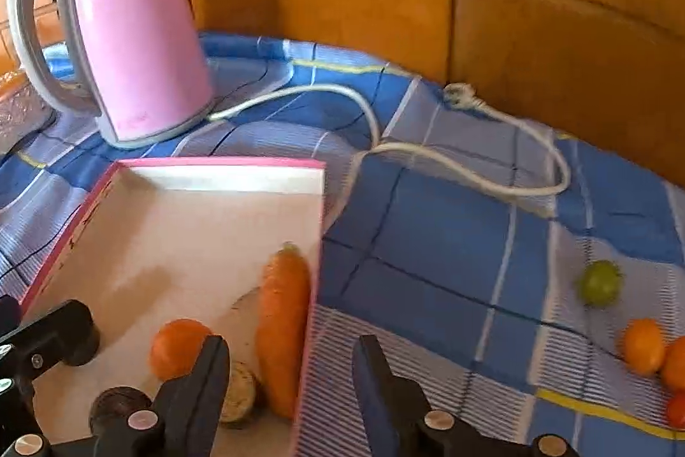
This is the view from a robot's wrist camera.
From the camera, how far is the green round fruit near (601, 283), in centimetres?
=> approximately 20.5 cm
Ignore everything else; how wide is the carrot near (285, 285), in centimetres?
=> approximately 2.5 cm
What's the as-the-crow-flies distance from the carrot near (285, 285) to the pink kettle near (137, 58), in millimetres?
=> approximately 271 mm
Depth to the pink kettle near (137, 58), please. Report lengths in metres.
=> approximately 0.330 m
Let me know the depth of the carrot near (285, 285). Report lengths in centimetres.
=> approximately 21.7 cm
